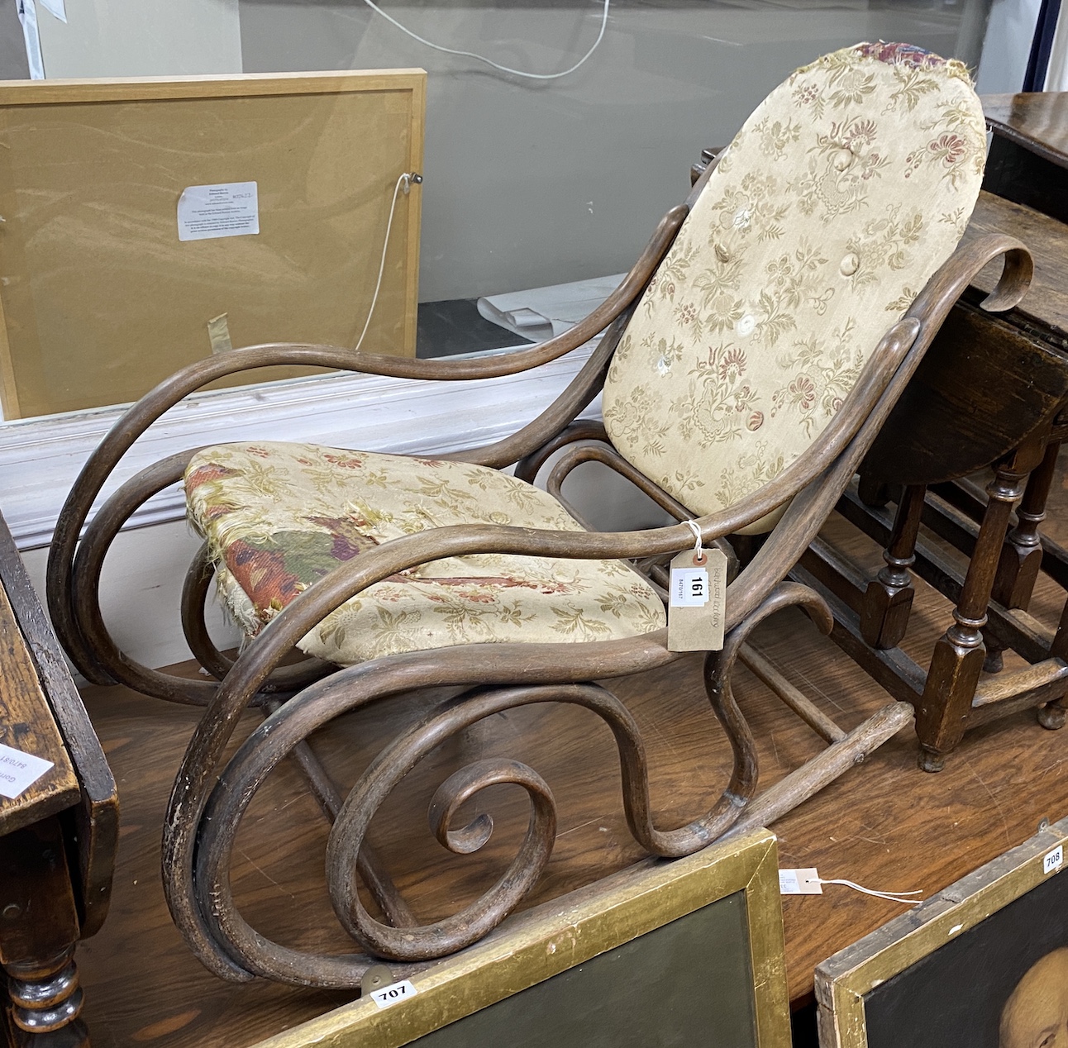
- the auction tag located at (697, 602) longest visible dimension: 0.10 m
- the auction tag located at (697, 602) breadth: 0.05 m
